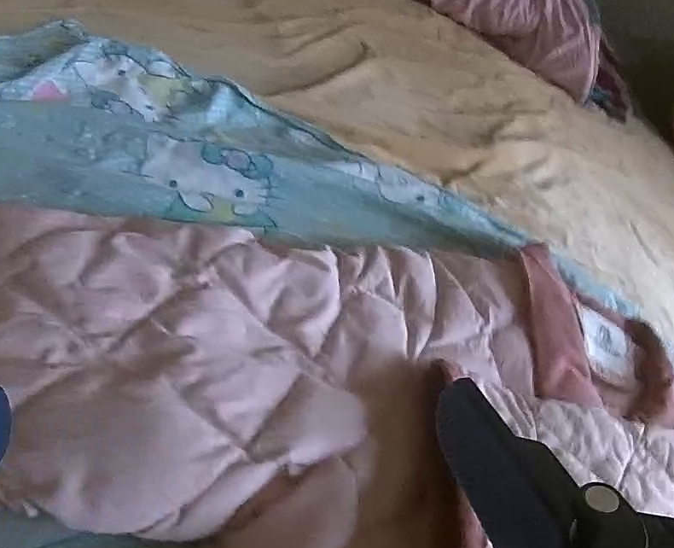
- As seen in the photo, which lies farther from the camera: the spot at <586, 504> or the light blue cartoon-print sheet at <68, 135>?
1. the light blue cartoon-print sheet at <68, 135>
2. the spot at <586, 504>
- 1
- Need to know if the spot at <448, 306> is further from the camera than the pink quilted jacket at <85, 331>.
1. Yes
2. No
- 1
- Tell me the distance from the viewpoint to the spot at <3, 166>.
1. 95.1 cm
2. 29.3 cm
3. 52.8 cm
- 2
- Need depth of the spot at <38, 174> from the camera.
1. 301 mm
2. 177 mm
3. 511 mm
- 1
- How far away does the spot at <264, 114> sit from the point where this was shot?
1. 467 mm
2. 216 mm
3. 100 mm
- 1
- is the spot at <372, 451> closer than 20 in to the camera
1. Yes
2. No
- 1
